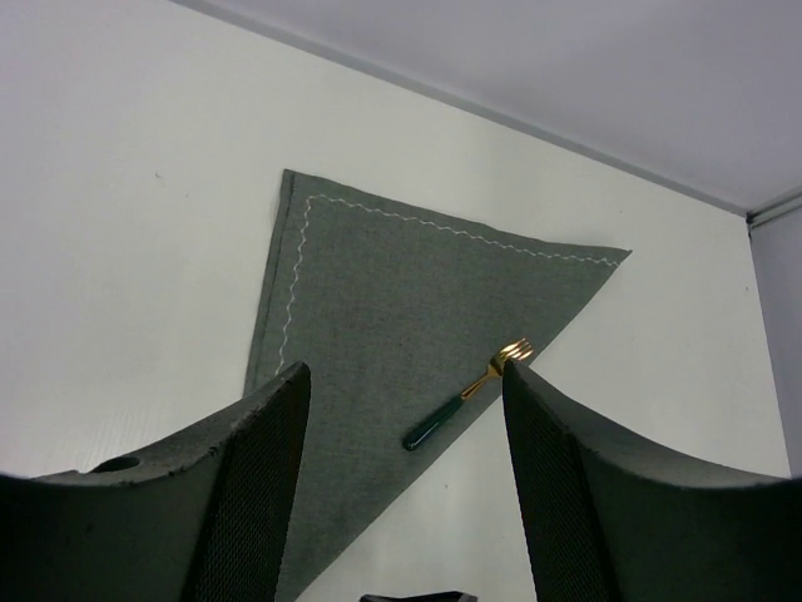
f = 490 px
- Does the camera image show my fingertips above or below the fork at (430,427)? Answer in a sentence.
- In the camera image, the fingertips are above the fork at (430,427).
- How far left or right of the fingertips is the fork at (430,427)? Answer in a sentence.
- The side offset from the fingertips to the fork at (430,427) works out to 2.6cm to the right.
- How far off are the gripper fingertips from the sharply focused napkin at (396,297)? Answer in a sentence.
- The gap between the jaw tips and the sharply focused napkin at (396,297) is about 40.6cm.
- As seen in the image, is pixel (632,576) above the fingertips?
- No.
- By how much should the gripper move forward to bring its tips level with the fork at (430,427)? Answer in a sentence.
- The fingertips would draw even with the fork at (430,427) after a forward move of 14.7cm.
